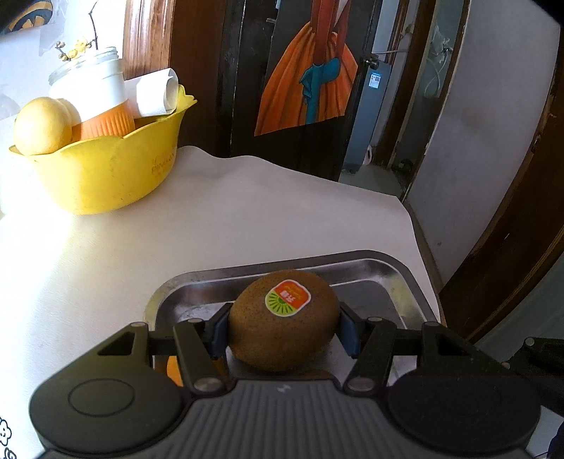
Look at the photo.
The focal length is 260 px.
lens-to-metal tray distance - 20 centimeters
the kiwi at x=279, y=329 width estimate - 5 centimeters
